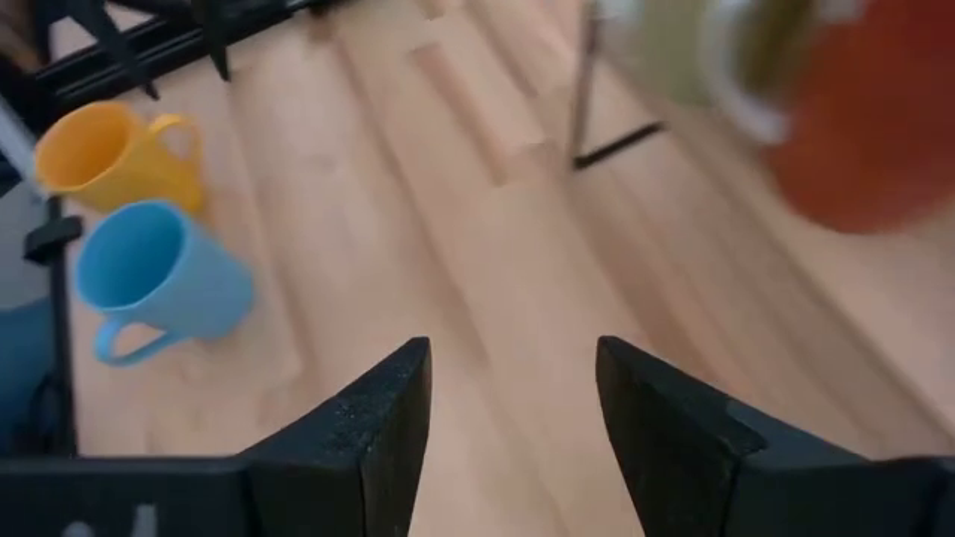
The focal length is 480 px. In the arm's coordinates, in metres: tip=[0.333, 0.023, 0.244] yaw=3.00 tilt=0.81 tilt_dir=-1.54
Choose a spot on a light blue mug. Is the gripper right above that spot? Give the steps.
Light blue mug: at (154, 266)
Going straight down, the gripper lands at: (552, 453)
Offset right in the picture: about -0.310 m
Offset up in the picture: about 0.141 m
Picture right, in the arm's axes = (cos(yaw), sin(yaw)) = (cos(3.00), sin(3.00)) = (-0.990, 0.141)
Picture up, in the arm's axes = (-sin(yaw), cos(yaw)) = (-0.141, -0.990)
Move = offset right * picture right + offset up * picture up = -0.310 * (-0.990, 0.141) + 0.141 * (-0.141, -0.990) = (0.287, -0.183) m
Target = tip + move = (0.333, 0.023) + (0.287, -0.183) = (0.620, -0.160) m
Distance to move = sqrt(0.287^2 + (-0.183)^2) = 0.340 m
Lined up (within 0.02 m)? 0.340 >= 0.02, so no
